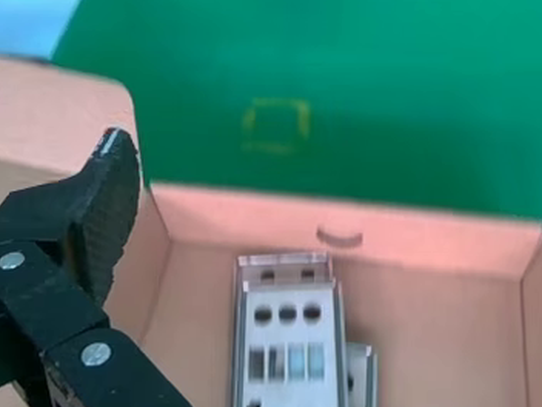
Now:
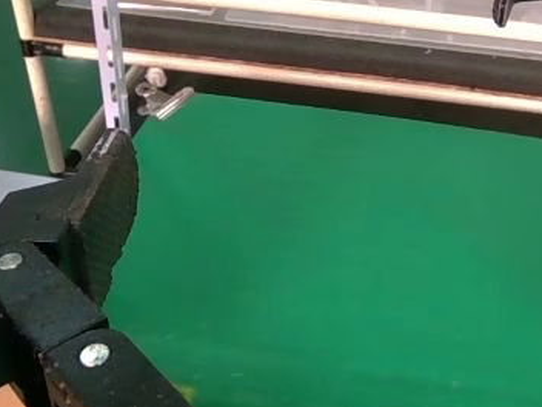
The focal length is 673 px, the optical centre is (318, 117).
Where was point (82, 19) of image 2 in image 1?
out of view
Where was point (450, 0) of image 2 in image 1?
out of view
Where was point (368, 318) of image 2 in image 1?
[521, 5]
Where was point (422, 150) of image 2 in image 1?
out of view
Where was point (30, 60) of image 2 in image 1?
out of view
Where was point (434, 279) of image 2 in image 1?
out of view
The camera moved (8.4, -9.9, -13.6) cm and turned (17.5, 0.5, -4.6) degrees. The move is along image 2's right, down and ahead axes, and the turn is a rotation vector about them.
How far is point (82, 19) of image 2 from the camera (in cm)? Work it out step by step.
In image 1: out of view, so can't triangulate
Depth ~ 105.8 cm
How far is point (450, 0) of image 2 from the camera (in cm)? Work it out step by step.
In image 1: out of view, so can't triangulate
Depth ~ 117.1 cm
